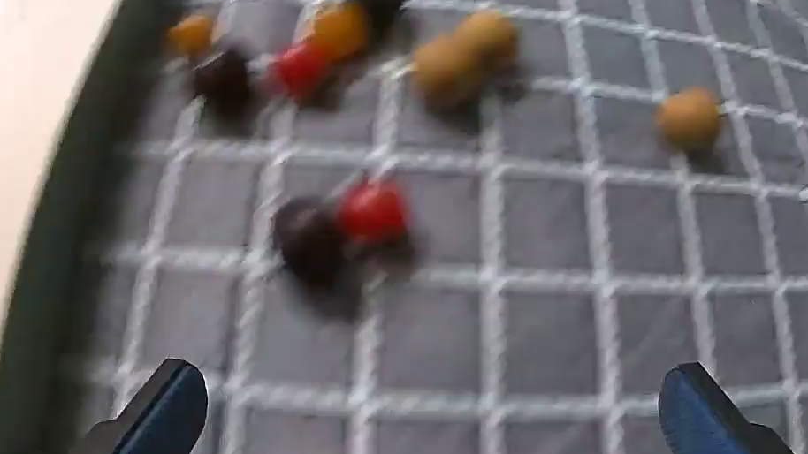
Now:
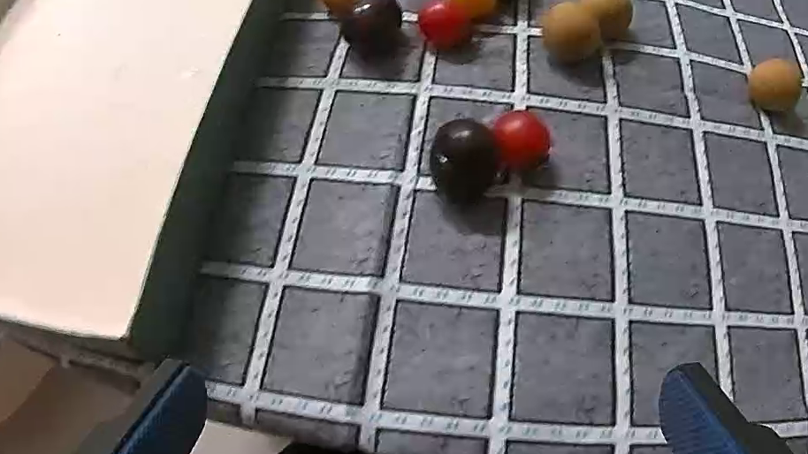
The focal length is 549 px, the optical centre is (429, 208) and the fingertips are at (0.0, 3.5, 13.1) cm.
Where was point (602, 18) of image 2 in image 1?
[481, 52]
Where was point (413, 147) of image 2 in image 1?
[265, 221]
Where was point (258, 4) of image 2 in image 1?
[104, 58]
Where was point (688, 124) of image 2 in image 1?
[584, 172]
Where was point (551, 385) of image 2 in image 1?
out of view
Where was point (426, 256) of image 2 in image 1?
[276, 351]
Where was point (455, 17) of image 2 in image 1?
[311, 62]
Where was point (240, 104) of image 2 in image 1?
[91, 174]
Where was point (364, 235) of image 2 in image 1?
[212, 327]
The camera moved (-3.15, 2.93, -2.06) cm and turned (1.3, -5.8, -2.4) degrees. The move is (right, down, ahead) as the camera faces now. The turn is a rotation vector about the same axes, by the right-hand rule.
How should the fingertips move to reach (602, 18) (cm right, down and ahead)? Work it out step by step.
In image 1: (481, 52)
Lens distortion: too large to triangulate
Depth ≈ 21.9 cm
Right of the camera ≈ 7.5 cm
Down from the camera ≈ -8.3 cm
From the fingertips = (right, down, depth) - fingertips = (7.5, -8.3, 21.9) - (0.0, 3.5, 13.1) = (7.5, -11.8, 8.8) cm
Between the fingers? no
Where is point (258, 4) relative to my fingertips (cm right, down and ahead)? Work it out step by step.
In image 1: (104, 58)
Lens distortion: too large to triangulate
Depth ≈ 20.0 cm
Right of the camera ≈ -6.8 cm
Down from the camera ≈ -8.1 cm
From the fingertips = (right, down, depth) - fingertips = (-6.8, -8.1, 20.0) - (0.0, 3.5, 13.1) = (-6.8, -11.6, 6.9) cm
Between the fingers? no
